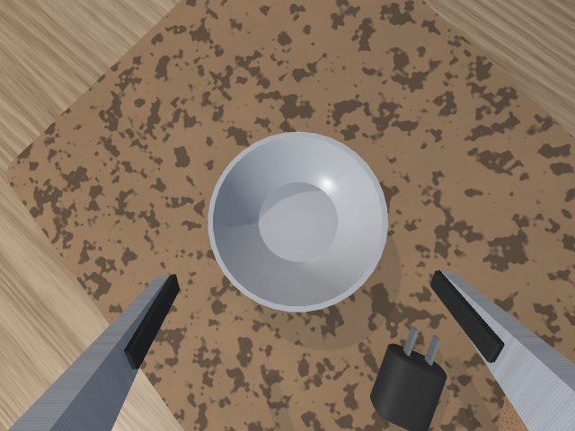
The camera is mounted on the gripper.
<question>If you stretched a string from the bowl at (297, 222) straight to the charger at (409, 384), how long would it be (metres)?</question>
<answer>0.109 meters</answer>
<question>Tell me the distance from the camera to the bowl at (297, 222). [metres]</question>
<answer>0.164 meters</answer>
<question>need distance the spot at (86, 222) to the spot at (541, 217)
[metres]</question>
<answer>0.306 meters</answer>
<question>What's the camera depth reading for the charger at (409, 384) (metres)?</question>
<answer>0.134 meters</answer>
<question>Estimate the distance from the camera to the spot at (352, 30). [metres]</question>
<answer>0.171 meters</answer>
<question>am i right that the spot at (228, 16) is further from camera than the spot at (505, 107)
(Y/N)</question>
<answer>Y</answer>
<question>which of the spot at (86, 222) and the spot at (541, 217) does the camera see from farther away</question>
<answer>the spot at (86, 222)</answer>
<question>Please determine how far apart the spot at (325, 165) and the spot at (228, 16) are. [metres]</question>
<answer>0.136 meters</answer>
